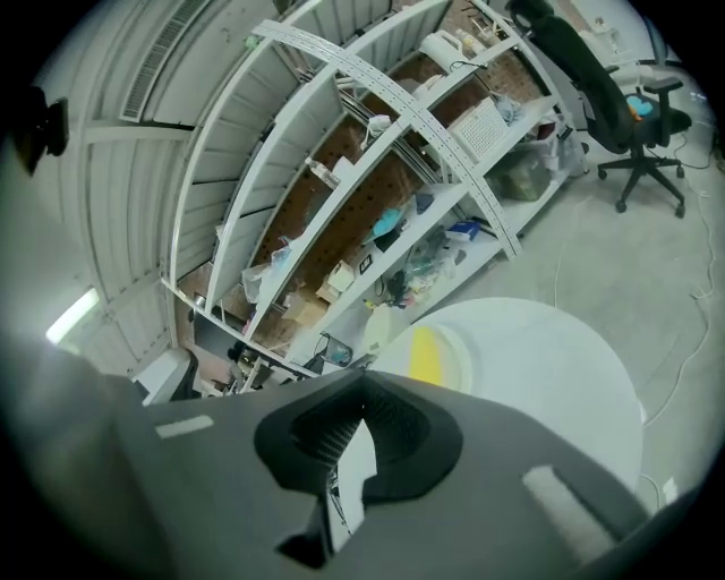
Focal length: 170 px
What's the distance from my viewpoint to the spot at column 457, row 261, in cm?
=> ~104.4 centimeters
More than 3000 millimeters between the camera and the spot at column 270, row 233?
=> no
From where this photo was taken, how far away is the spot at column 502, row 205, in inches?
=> ~36.1 inches
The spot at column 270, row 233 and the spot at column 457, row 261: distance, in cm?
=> ~156.0 centimeters
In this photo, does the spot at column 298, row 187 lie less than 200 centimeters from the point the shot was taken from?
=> yes
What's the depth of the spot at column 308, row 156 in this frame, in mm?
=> ~1058 millimeters
